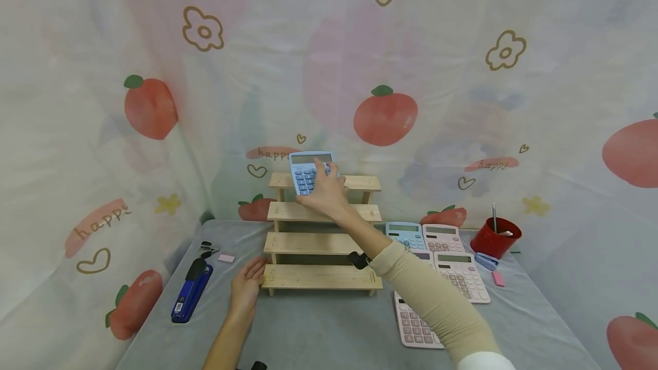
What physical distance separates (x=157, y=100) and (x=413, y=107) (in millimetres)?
596

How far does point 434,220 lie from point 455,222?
8.5cm

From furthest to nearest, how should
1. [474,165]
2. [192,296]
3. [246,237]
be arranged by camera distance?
[246,237]
[474,165]
[192,296]

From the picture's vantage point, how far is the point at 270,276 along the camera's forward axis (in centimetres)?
58.9

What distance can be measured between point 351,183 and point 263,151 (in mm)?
252

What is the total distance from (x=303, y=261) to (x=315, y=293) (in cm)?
9.1

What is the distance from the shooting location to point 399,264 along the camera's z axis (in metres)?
0.382

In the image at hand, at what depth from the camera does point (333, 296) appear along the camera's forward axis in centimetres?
59.4

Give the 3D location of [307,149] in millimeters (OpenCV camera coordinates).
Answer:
(-54, -103, 635)

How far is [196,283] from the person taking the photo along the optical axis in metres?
0.584

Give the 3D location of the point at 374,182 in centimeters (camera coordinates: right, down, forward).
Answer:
(12.9, -0.7, 65.9)

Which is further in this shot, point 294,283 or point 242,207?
point 242,207

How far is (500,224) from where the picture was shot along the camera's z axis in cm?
72.6

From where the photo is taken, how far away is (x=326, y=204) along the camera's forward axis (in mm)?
446

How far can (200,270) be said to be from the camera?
0.599m

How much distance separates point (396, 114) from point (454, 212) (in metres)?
0.442

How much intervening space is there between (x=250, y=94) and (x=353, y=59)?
0.238 metres

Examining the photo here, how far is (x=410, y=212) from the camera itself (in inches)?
30.87

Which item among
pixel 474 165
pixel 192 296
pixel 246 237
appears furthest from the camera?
pixel 246 237

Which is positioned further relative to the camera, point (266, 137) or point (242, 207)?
point (242, 207)

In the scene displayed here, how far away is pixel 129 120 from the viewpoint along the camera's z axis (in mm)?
496

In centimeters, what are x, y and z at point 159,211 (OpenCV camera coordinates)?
(-42.5, 7.7, 60.4)

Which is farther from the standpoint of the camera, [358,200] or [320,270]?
[358,200]
